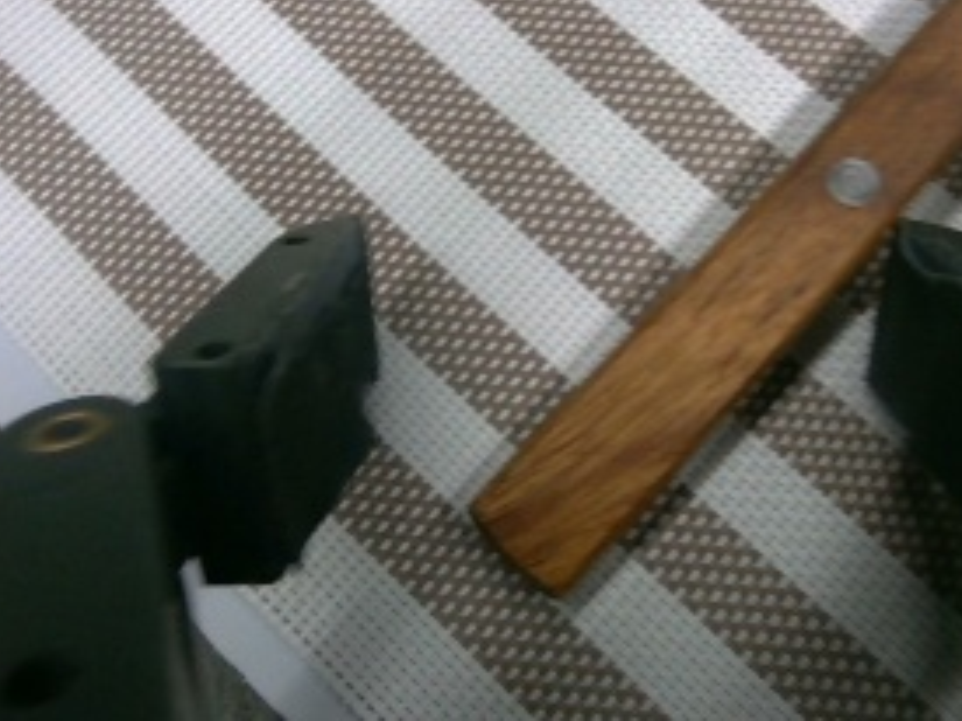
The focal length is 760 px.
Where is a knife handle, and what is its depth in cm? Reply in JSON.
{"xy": [603, 456], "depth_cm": 9.2}
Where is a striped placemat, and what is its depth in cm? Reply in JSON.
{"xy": [162, 68], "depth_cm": 11.5}
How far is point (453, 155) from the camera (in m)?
0.110
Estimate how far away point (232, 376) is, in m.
0.066
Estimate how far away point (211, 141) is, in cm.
11.1
